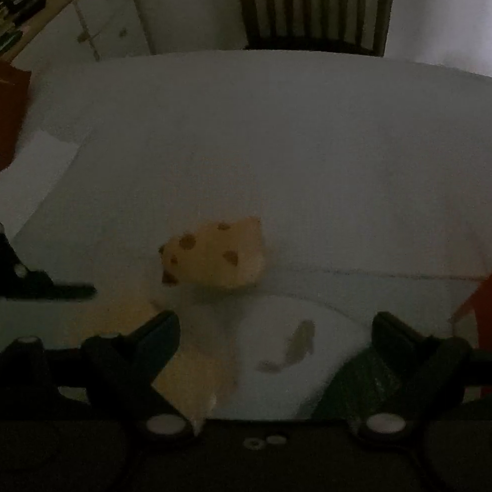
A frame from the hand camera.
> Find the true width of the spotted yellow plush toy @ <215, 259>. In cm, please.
4.2 cm, roughly.
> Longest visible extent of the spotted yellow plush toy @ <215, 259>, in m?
0.068 m, roughly.
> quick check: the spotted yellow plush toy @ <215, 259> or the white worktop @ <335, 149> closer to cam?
The spotted yellow plush toy is closest.
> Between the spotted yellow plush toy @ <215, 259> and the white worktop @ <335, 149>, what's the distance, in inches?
Estimated: 6.3 in.
